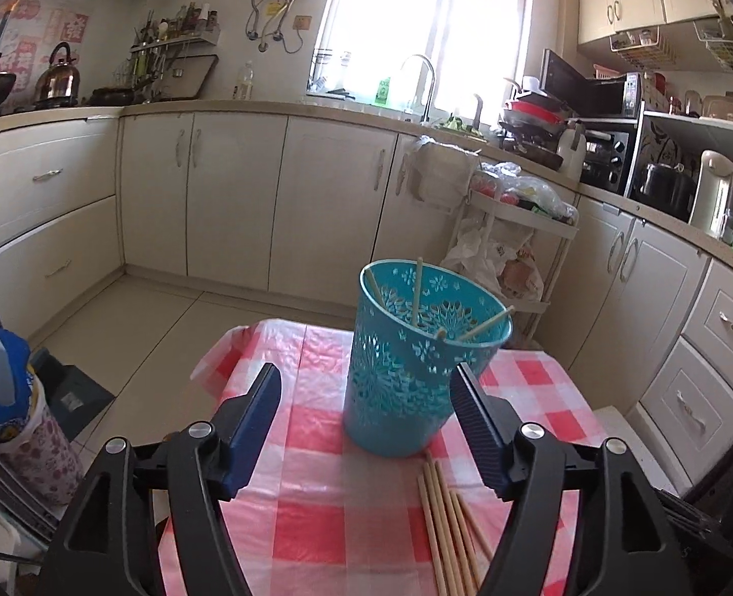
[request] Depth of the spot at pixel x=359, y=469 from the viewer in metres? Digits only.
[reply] 0.257
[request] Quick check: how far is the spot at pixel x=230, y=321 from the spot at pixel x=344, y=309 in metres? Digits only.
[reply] 0.450
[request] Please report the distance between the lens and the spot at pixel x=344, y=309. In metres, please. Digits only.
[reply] 1.229
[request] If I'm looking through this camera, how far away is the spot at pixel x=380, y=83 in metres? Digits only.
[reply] 1.282
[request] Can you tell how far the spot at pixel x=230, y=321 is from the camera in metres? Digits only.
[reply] 1.083
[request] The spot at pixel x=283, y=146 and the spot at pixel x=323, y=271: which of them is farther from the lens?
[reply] spot at pixel x=323, y=271
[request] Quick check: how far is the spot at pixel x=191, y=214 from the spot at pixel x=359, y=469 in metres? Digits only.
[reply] 1.115
